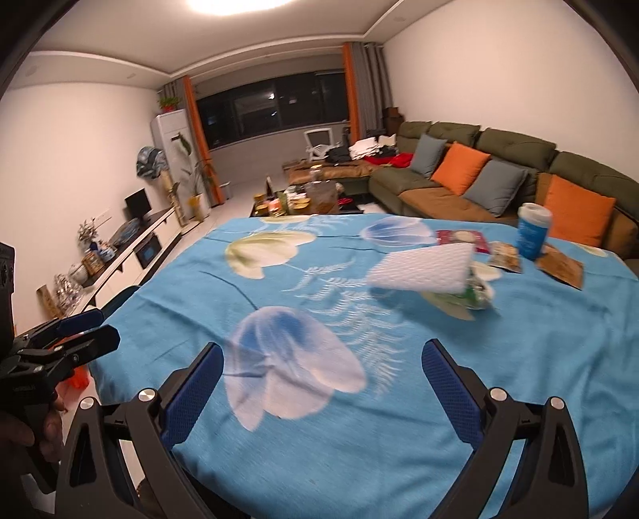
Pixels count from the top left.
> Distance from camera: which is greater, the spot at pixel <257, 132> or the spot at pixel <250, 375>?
spot at pixel <257, 132>
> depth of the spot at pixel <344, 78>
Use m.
3.65
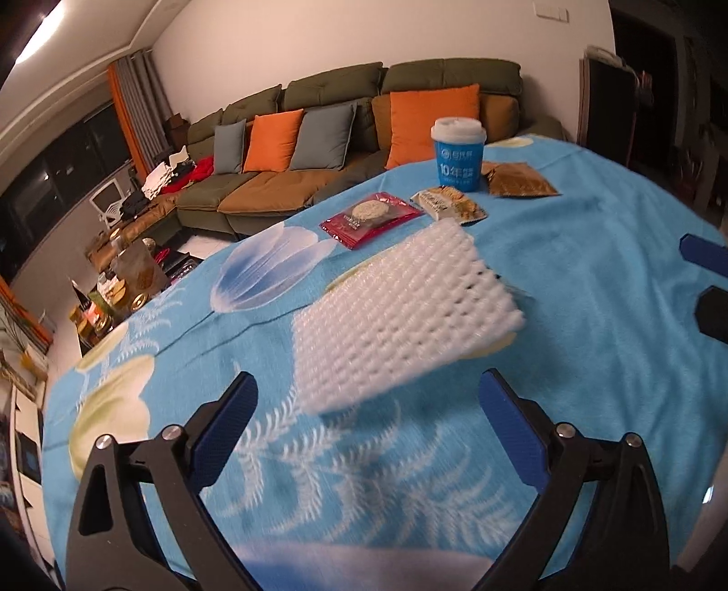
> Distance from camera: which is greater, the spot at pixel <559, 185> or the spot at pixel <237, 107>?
spot at pixel <237, 107>
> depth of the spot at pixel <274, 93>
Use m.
1.53
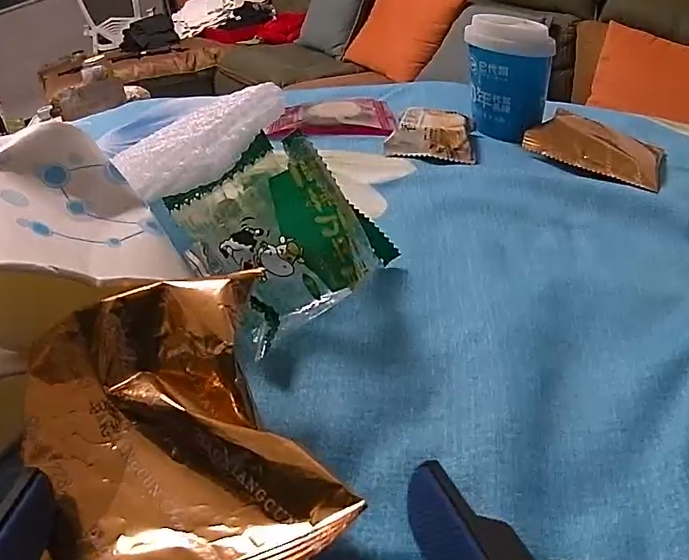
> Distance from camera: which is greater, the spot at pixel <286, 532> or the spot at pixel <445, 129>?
spot at pixel <445, 129>
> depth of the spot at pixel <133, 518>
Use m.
0.10
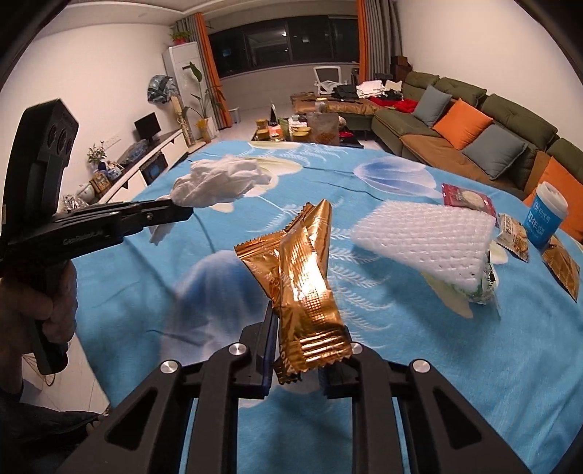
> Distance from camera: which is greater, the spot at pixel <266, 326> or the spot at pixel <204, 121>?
spot at pixel <204, 121>
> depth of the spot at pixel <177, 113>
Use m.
2.50
